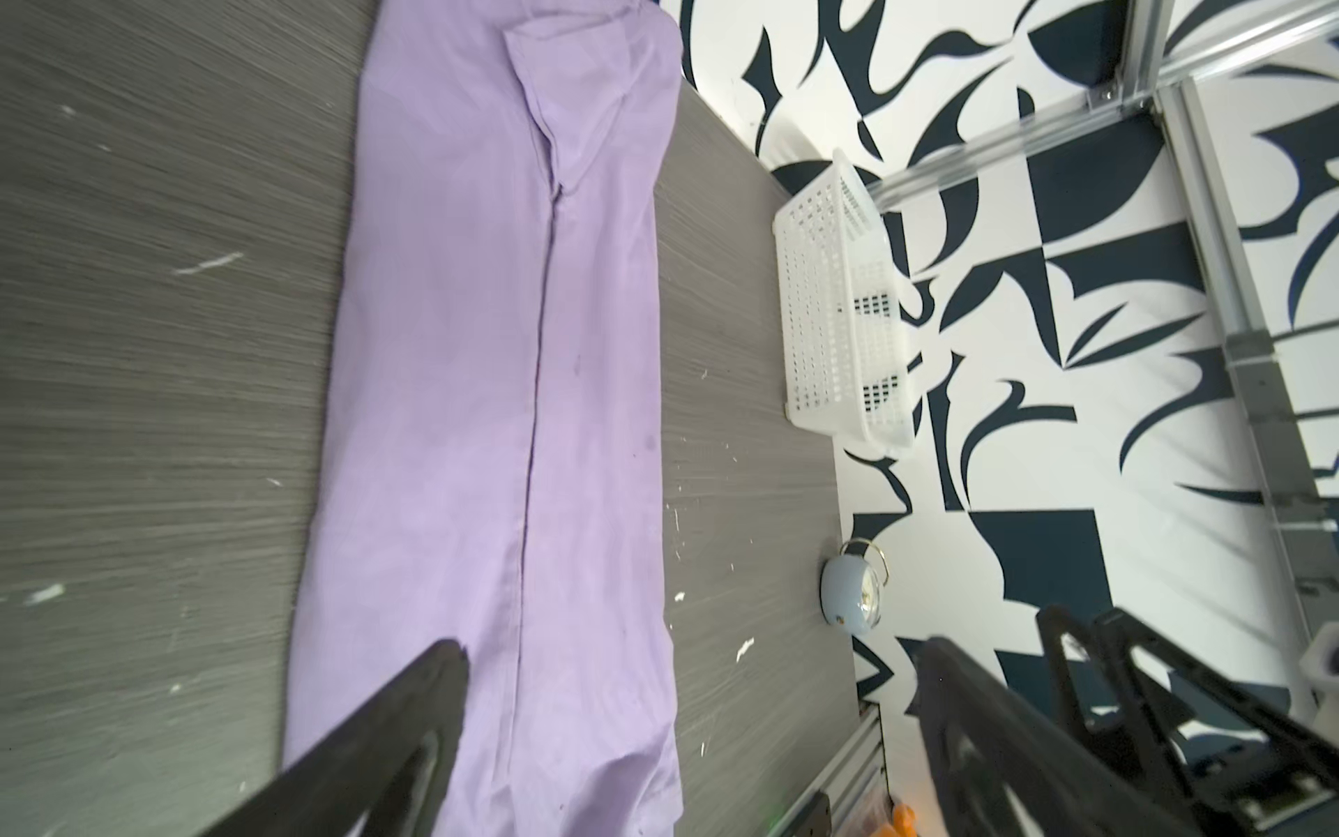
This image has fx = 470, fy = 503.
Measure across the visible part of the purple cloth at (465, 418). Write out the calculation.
Real span ≈ 22.3 cm
Edges: (327, 418), (659, 418)
Apparent span = 659 - 327 = 332 px
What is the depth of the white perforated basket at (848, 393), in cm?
53.0
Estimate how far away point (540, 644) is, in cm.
27.9
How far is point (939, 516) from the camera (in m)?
0.667
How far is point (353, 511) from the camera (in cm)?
21.4
